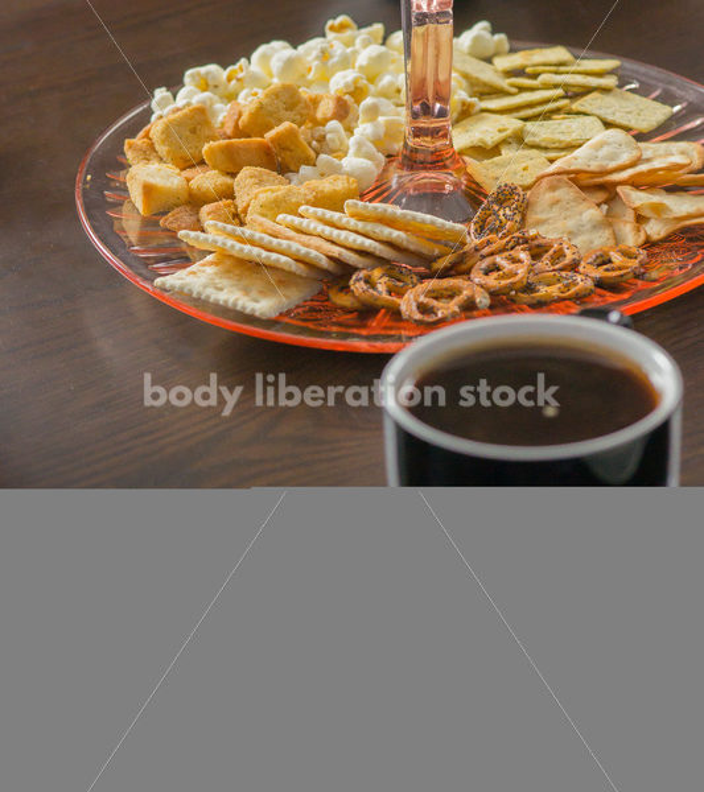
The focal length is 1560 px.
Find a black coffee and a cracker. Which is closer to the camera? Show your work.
Black coffee: pixel (531, 395), depth ≈ 44.9 cm
Cracker: pixel (241, 285), depth ≈ 61.1 cm
Compare the depths: 44.9 < 61.1
Closer to the camera: black coffee
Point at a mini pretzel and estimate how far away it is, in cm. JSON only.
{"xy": [443, 300], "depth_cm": 60.9}
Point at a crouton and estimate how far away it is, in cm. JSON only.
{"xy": [239, 155], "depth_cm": 70.9}
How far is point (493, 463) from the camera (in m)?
0.42
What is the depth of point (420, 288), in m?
0.61
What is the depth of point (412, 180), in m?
0.70
